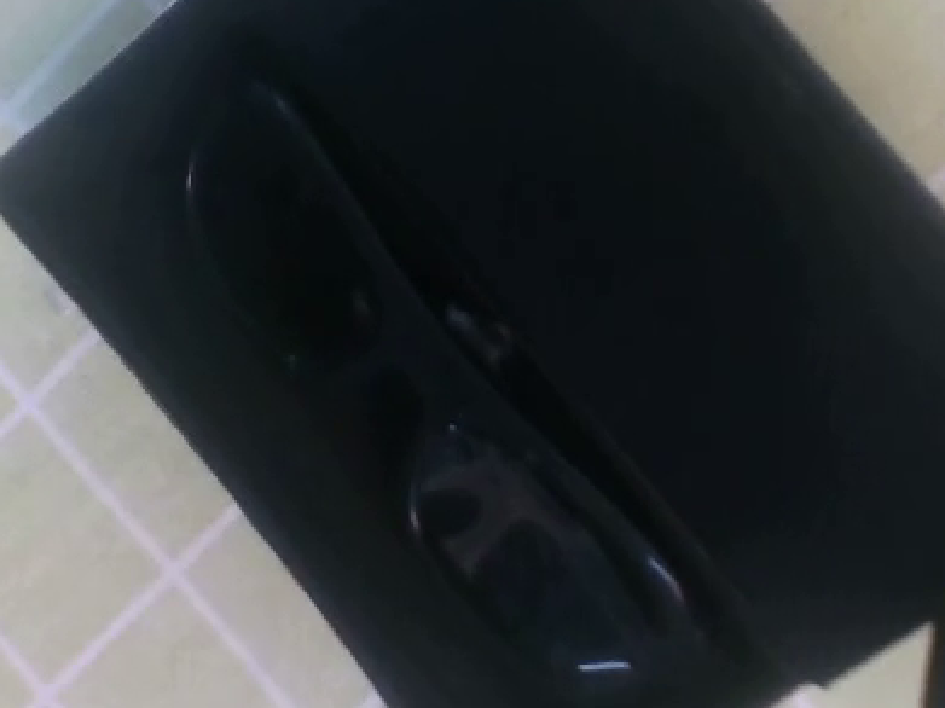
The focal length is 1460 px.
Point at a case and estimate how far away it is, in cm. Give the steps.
Pixel: (767, 291)
Edge pixels: (241, 507), (819, 68)
Size in the image = sqrt((819 - 241)^2 + (507 - 68)^2) = 726 px
Real size: about 12.5 cm
Depth = focal length * real size / size in the image = 1460 * 12.5 / 726 = 25.1 cm
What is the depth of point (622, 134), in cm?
23.7
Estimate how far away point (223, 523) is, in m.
0.30
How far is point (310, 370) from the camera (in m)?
0.26
